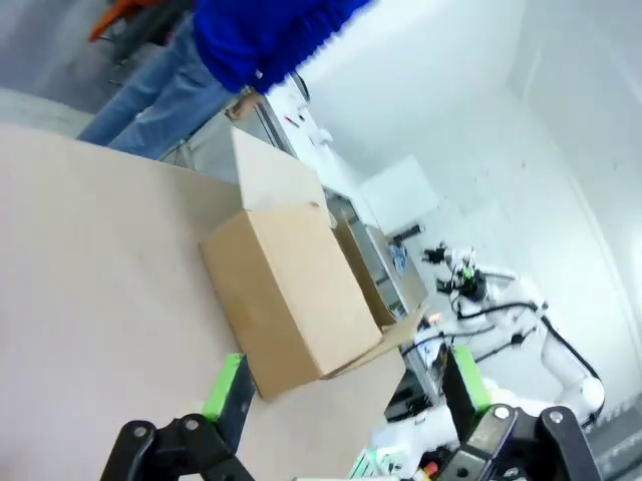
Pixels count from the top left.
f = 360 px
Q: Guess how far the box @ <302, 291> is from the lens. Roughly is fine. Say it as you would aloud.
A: forty-seven centimetres
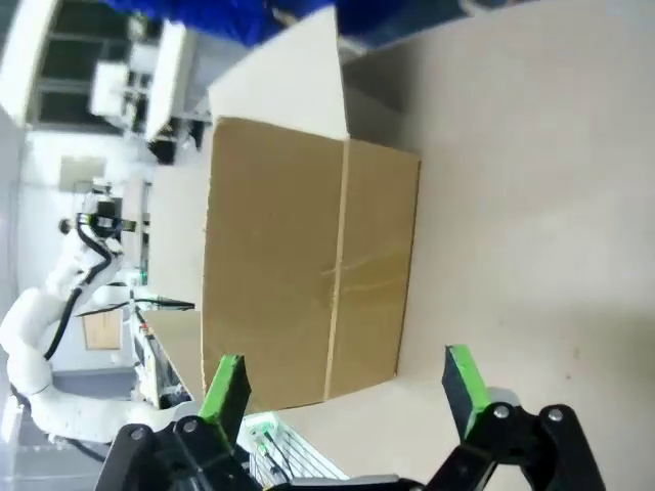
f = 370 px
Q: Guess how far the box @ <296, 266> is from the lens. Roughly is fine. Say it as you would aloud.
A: thirty-one centimetres
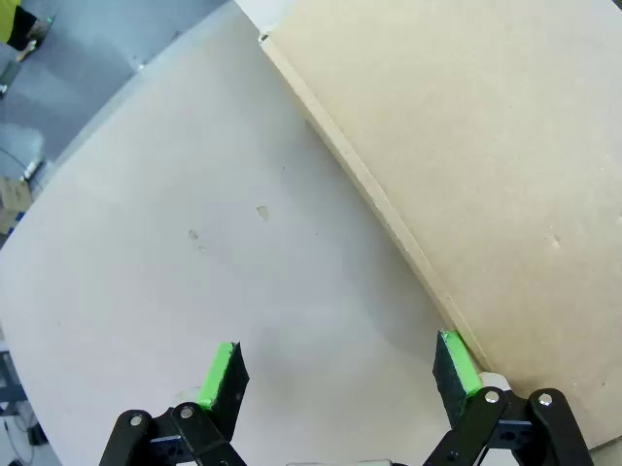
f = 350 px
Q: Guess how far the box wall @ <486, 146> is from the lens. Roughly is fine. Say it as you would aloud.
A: eleven centimetres
